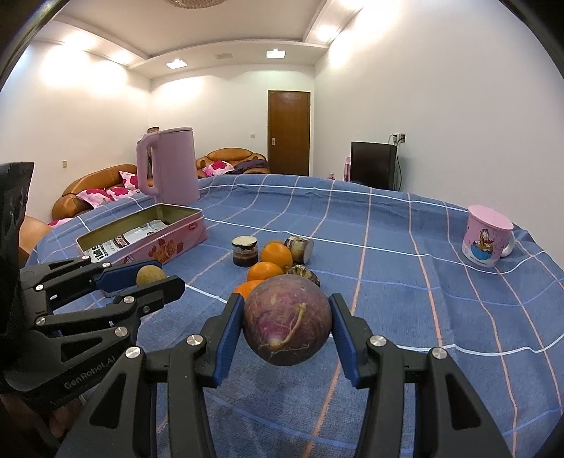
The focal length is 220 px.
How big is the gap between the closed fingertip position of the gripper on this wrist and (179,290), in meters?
0.077

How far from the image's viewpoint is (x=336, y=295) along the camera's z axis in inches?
4.32

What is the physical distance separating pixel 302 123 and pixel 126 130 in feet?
11.548

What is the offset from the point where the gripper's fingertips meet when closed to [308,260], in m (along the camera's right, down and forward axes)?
(0.030, -0.012, 0.156)

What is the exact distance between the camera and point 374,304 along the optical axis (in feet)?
0.664

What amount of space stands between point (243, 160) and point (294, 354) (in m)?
4.138

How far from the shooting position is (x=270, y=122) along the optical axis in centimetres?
394.3

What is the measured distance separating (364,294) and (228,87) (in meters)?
4.755

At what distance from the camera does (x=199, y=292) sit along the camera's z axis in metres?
0.217

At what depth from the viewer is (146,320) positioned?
0.172 m

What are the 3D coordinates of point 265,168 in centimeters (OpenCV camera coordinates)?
(-32.3, -127.6, 357.5)

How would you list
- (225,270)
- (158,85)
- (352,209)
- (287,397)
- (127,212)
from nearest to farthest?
(287,397), (225,270), (352,209), (127,212), (158,85)

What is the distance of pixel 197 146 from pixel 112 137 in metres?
1.834

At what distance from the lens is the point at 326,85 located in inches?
117.61

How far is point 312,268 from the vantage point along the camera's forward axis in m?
0.268

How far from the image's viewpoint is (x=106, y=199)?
177.1cm

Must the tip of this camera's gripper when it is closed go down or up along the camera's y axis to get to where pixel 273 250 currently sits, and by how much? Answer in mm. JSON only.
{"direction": "up", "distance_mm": 27}

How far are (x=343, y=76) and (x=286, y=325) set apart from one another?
3296 millimetres

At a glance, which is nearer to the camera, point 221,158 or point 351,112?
point 351,112

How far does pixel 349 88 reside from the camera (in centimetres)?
217.9

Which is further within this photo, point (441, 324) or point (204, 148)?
point (204, 148)

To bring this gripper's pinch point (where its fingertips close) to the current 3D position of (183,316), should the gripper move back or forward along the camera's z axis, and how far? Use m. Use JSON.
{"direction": "forward", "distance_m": 0.054}

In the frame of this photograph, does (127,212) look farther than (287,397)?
Yes

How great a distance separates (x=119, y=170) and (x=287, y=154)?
3.242m

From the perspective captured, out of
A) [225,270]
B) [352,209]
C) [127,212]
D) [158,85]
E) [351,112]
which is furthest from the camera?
[158,85]

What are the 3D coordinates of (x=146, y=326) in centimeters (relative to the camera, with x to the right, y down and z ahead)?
(-13.2, 8.0, 16.5)

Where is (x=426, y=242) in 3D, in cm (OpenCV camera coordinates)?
(25.8, 0.1, 33.4)
